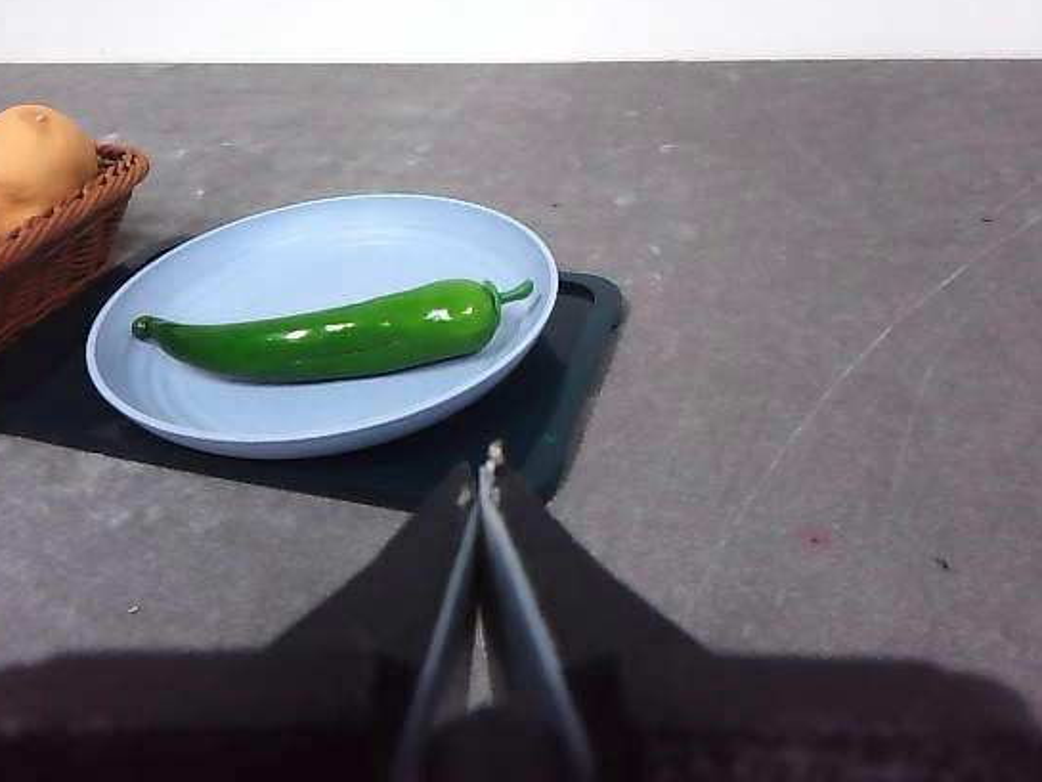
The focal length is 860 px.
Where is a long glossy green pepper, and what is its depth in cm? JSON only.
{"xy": [333, 333], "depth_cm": 34.3}
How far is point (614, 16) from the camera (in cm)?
70.7
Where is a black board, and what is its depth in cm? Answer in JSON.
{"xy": [572, 379], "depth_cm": 34.8}
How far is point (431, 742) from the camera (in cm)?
7.2
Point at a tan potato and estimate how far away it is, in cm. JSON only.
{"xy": [23, 167], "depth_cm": 39.4}
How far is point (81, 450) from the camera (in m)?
0.345
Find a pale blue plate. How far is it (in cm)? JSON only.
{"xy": [293, 259], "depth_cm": 43.9}
